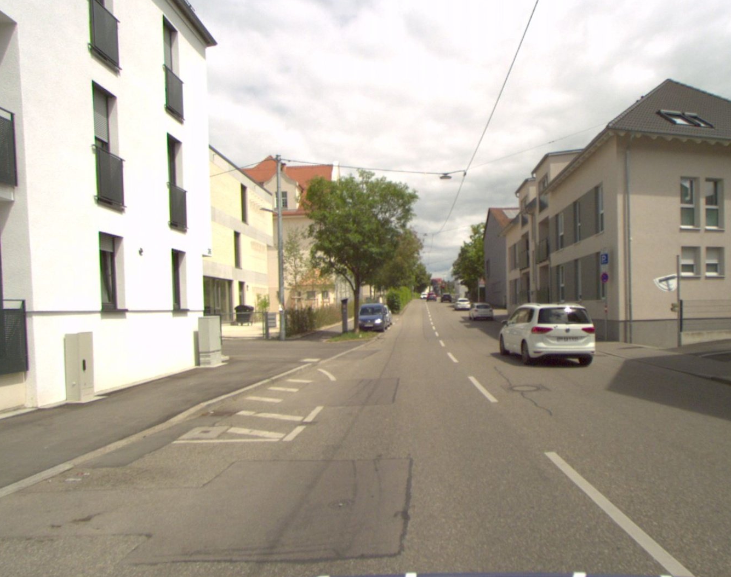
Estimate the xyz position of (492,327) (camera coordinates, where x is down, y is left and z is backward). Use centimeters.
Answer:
(255, -835, -3133)

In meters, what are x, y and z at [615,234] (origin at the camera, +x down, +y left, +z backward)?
(-2.14, -10.13, -19.32)

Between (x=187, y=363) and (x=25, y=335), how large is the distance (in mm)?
5517

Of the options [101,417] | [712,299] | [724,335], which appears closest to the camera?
[101,417]

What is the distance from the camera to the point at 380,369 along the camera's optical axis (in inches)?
551

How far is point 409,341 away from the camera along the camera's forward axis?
75.4 feet

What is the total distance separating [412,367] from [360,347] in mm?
6939

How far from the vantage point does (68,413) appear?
8.88 m

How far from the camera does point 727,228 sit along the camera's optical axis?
1997 cm

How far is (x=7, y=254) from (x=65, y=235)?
42.1 inches

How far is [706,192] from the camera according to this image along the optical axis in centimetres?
1974

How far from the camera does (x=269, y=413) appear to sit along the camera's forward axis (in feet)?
28.9

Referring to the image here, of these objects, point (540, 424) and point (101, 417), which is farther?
point (101, 417)

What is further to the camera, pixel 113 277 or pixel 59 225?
pixel 113 277

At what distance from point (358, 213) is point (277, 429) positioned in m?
16.5

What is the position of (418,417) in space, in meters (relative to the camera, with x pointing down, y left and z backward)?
(2.05, -0.87, -7.71)

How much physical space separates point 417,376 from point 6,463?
26.8ft

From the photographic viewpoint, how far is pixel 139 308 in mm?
11679

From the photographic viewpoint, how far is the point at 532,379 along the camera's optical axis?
10.8 m

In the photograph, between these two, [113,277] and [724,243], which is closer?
[113,277]

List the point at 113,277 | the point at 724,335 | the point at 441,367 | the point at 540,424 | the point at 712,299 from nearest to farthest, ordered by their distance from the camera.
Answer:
the point at 540,424
the point at 113,277
the point at 441,367
the point at 724,335
the point at 712,299

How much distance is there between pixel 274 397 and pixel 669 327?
55.1 feet

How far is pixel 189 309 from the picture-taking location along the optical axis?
14027 millimetres
